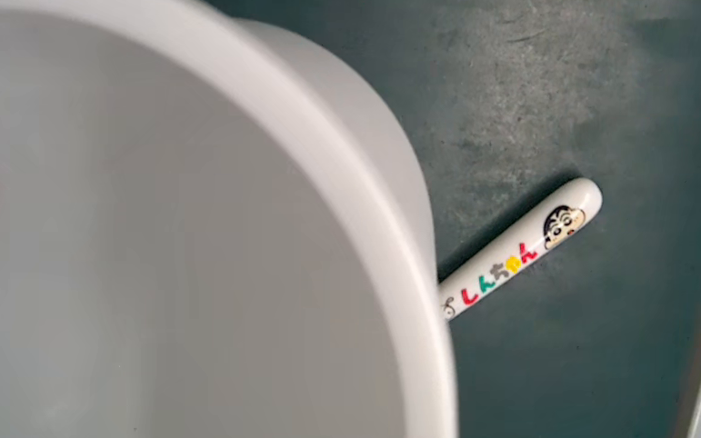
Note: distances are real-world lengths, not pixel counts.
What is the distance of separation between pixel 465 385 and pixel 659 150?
0.365 ft

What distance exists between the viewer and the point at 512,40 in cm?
19.6

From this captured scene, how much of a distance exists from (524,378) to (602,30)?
127 mm

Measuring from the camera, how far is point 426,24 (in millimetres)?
192

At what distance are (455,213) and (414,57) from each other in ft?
0.175

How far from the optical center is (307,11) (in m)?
0.187

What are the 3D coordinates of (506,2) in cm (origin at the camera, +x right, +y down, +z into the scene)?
(5.2, -6.8, 19.2)

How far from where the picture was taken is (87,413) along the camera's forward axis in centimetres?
18.3

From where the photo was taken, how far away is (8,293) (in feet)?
0.568

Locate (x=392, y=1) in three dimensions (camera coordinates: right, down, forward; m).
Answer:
(0.014, -0.065, 0.188)

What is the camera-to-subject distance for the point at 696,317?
24.1cm

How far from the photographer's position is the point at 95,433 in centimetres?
18.4

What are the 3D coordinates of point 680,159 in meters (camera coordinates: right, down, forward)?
(0.127, -0.021, 0.217)

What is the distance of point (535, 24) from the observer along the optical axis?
0.640ft

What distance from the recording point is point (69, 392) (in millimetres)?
182
